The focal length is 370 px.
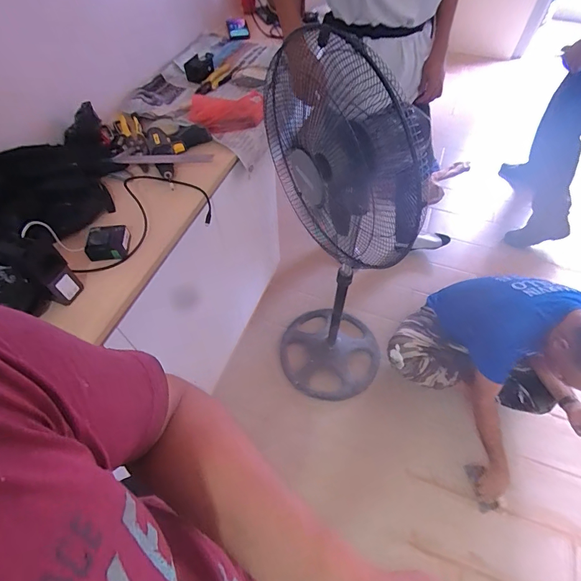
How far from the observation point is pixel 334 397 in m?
1.517

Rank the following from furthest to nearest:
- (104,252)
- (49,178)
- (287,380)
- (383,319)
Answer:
(383,319)
(287,380)
(49,178)
(104,252)

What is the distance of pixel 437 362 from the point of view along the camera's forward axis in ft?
4.536

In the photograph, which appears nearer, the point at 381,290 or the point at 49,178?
the point at 49,178

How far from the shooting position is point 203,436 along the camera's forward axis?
1.126ft

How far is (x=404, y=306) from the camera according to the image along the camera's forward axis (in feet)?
6.028

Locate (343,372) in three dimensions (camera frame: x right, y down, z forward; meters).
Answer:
(0.223, 0.345, 1.529)

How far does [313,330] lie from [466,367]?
63.3cm

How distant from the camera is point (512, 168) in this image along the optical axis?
2.158 meters

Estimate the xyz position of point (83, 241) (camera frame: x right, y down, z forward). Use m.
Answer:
(-0.437, -0.105, 0.772)

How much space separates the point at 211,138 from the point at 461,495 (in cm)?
144.2

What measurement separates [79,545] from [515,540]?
4.974ft

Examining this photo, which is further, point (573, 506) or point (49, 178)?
point (573, 506)

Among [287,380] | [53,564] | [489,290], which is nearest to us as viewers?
[53,564]

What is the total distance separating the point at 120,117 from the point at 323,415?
1.254 meters

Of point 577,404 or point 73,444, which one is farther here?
point 577,404

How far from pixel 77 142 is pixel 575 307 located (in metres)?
1.437

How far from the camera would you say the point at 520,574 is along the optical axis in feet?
3.939

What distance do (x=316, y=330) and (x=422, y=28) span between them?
113.5cm

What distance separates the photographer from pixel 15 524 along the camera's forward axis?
0.517 ft

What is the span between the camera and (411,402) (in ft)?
4.584

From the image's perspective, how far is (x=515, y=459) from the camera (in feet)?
4.879

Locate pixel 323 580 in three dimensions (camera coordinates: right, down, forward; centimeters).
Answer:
(2.4, 21.2, 26.7)
